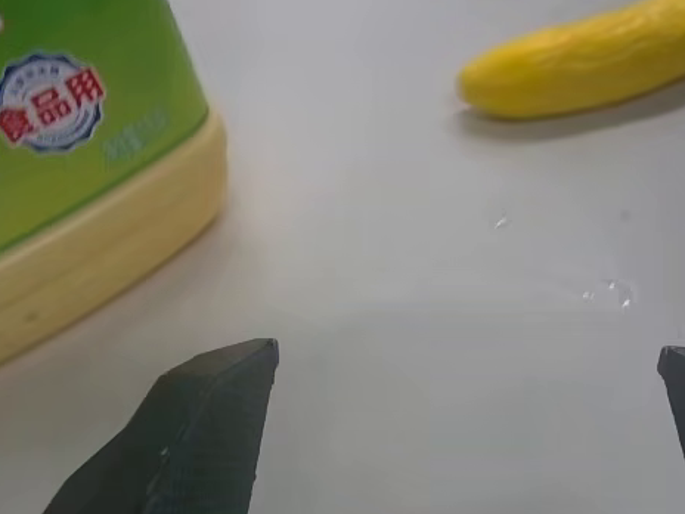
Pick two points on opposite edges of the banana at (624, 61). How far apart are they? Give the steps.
Physical size ≈ 3.2 cm
Endpoints: (606, 14), (637, 95)
Size in the image = sqrt((637 - 606)^2 + (95 - 14)^2) = 87 px
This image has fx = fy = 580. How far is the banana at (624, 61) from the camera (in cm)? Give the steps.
Depth = focal length * physical size / size in the image = 580 * 3.2 / 87 = 21.3 cm
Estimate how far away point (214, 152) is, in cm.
18.0
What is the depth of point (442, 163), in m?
0.222
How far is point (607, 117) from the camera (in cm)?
22.4
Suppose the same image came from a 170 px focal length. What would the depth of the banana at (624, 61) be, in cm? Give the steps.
Depth = focal length * physical size / size in the image = 170 * 3.2 / 87 = 6.3 cm
